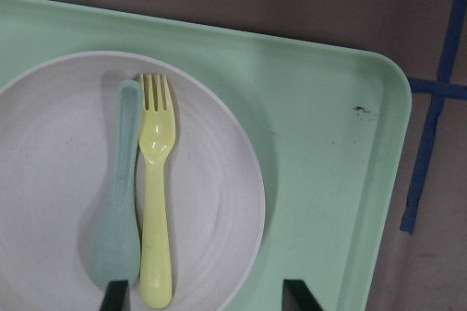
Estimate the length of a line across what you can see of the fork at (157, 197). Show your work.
Physical size ≈ 16.2 cm
Endpoints: (157, 75), (157, 307)
Apparent size = 307 − 75 = 232 px
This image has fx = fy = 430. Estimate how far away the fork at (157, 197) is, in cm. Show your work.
Distance = focal length × physical size / apparent size = 430 × 16.2 / 232 = 30.0 cm
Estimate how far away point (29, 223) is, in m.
0.30
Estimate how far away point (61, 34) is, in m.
0.28
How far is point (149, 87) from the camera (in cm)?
27.9
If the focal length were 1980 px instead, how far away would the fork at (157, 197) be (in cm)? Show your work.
Distance = focal length × physical size / apparent size = 1980 × 16.2 / 232 = 138.3 cm
